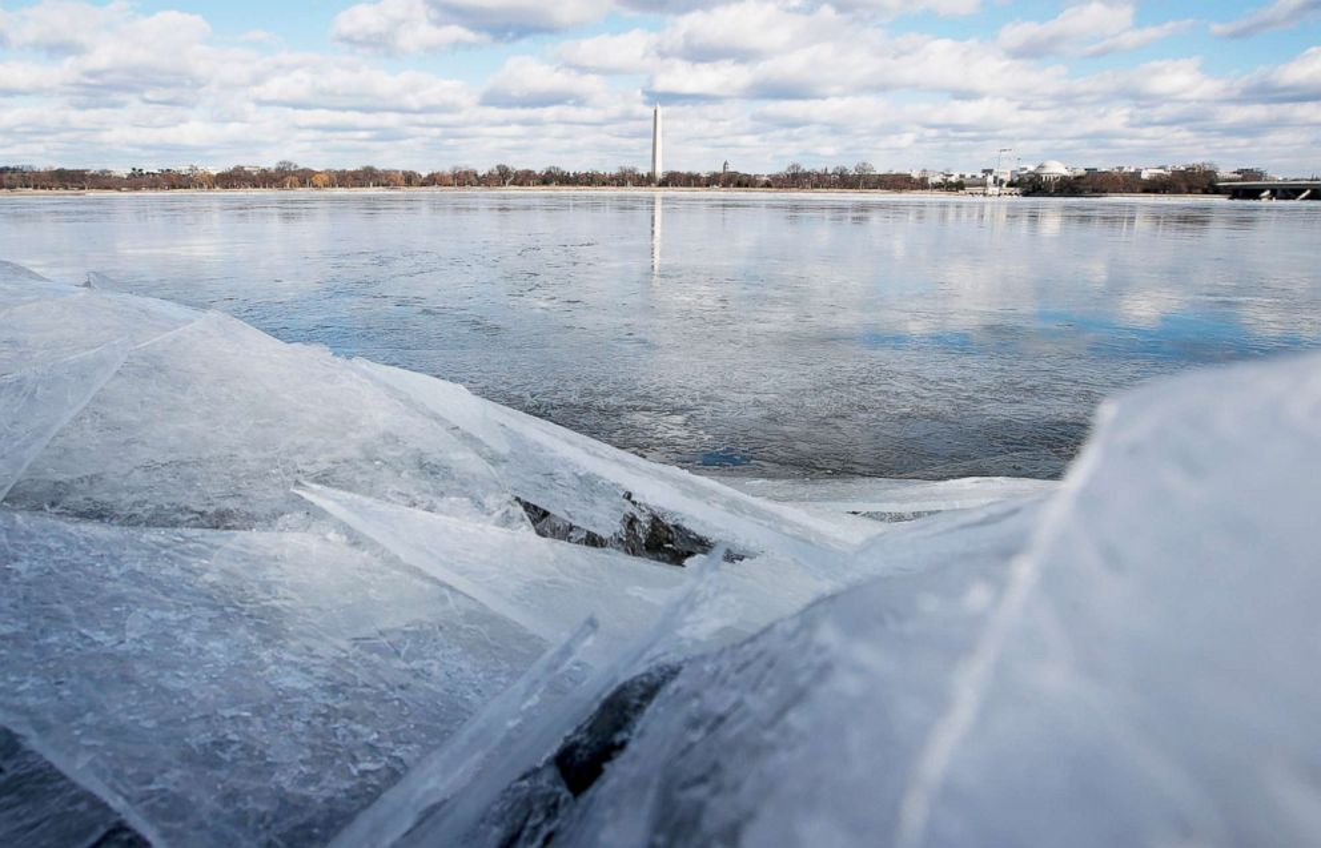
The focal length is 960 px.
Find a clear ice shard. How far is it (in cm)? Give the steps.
Position in the image: (621, 481)
Edges: (361, 369), (848, 549)
Span in pixels = sqrt((848 - 361)^2 + (549 - 369)^2) = 519 px
Real span: about 79.0 cm
Depth = focal length * real span / span in pixels = 960 * 79.0 / 519 = 146.1 cm
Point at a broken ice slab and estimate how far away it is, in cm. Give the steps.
Position in the image: (562, 574)
Edges: (298, 490), (826, 590)
Span in pixels = sqrt((826 - 298)^2 + (590 - 490)^2) = 537 px
Real span: about 65.8 cm
Depth = focal length * real span / span in pixels = 960 * 65.8 / 537 = 117.6 cm
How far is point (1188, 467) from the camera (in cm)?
57.8
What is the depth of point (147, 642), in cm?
101.4
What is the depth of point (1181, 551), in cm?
55.9
